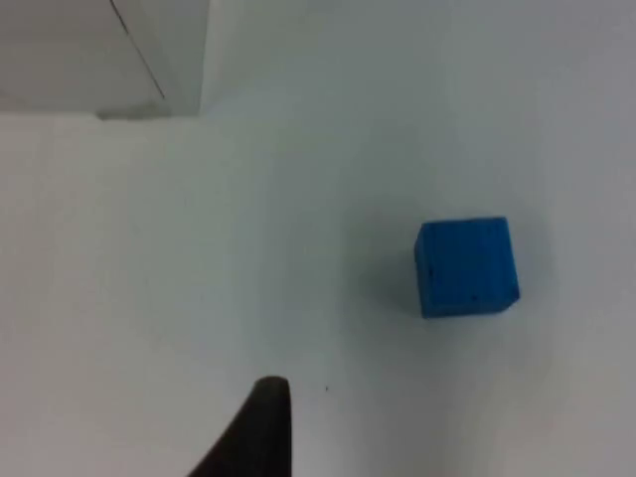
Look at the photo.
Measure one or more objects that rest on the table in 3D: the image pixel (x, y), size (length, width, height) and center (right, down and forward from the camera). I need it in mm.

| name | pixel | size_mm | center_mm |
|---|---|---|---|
| blue cube | [464, 267] | [51, 50, 51] | [85, 22, 364] |

